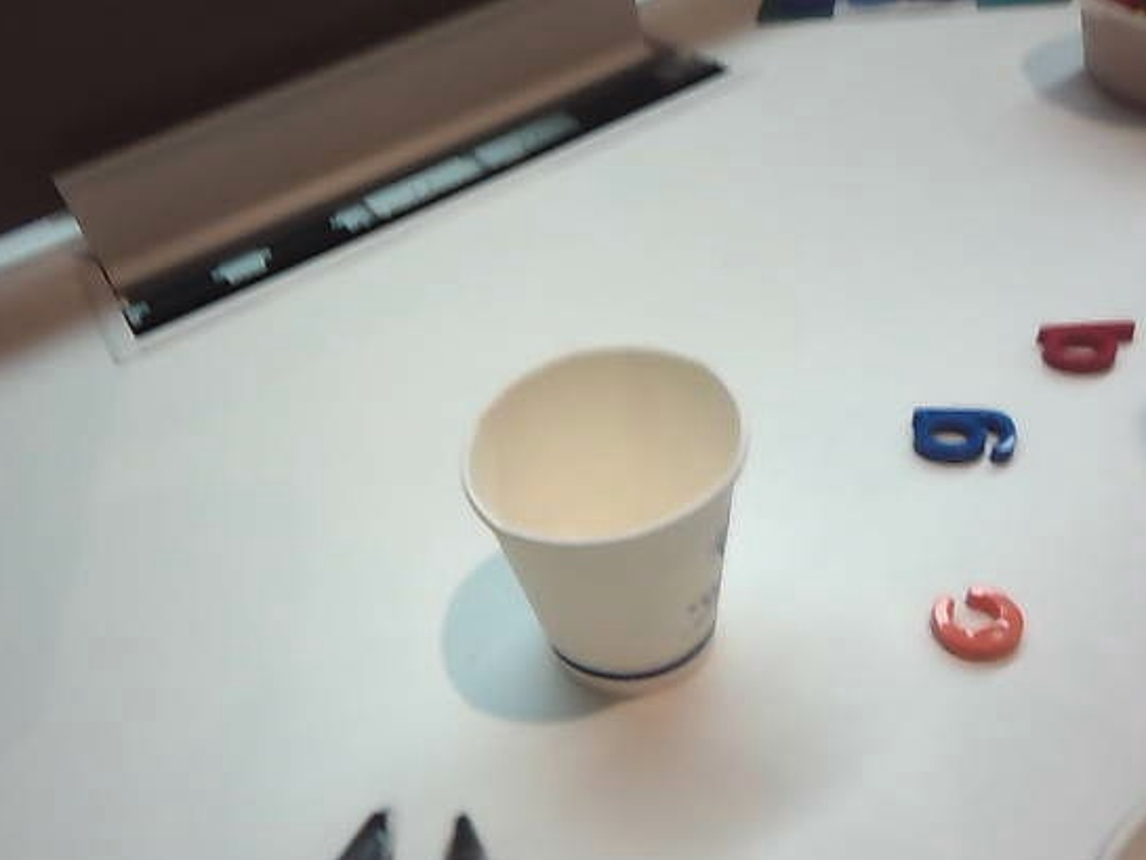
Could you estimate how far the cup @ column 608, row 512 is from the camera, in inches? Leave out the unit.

11.6

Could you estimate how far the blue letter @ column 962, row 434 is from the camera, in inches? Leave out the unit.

13.0

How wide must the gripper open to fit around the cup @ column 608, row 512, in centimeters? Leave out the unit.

6.5

